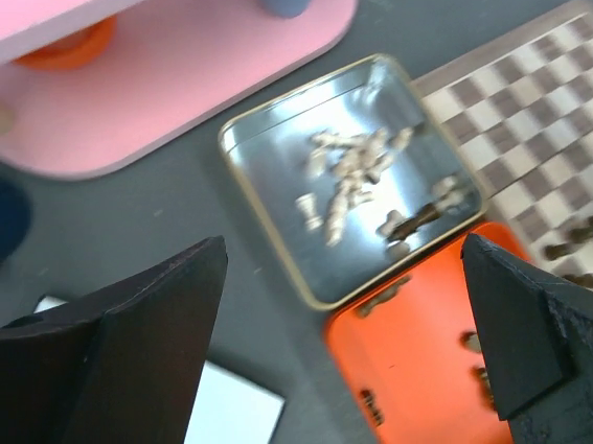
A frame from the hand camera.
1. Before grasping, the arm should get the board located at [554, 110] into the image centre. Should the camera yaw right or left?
right
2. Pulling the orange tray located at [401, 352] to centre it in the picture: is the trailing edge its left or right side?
right
